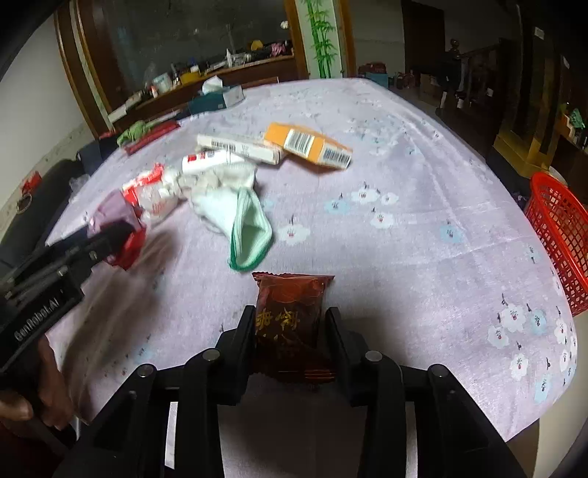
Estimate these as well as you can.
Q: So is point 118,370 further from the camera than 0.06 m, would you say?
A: Yep
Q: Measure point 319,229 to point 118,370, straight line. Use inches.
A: 8 in
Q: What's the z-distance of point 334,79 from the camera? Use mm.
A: 566 mm
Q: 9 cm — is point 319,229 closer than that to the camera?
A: Nope
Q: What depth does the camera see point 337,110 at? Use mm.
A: 344 mm
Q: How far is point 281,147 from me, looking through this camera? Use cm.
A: 23 cm
